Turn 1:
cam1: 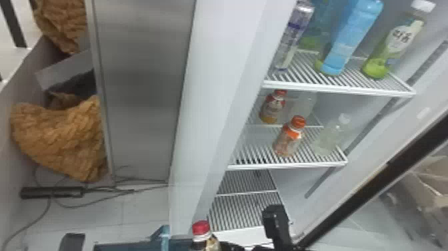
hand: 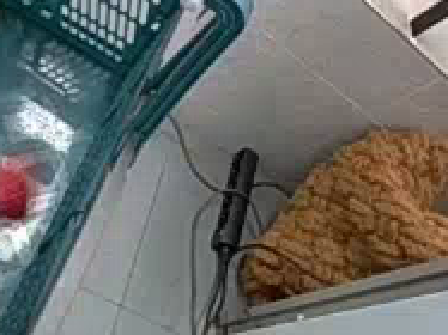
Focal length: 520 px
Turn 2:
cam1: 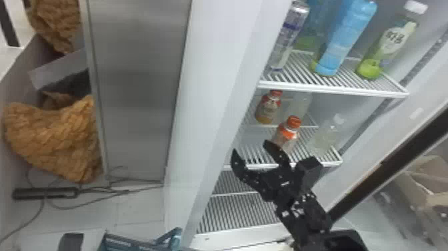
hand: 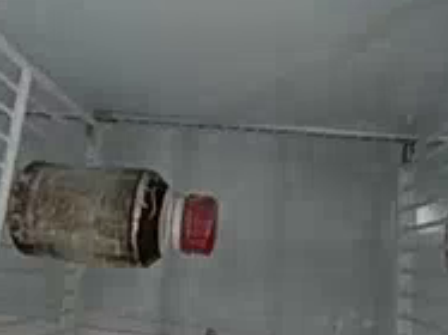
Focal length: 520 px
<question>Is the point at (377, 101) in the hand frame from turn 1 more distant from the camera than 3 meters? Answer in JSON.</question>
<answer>{"result": false}</answer>
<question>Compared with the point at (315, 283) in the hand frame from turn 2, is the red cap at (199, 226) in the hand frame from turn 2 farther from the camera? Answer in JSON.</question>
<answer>{"result": false}</answer>
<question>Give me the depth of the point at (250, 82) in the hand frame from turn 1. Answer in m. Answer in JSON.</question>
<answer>{"result_m": 1.097}</answer>
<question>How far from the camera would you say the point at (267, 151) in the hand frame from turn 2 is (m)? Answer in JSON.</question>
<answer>{"result_m": 0.487}</answer>
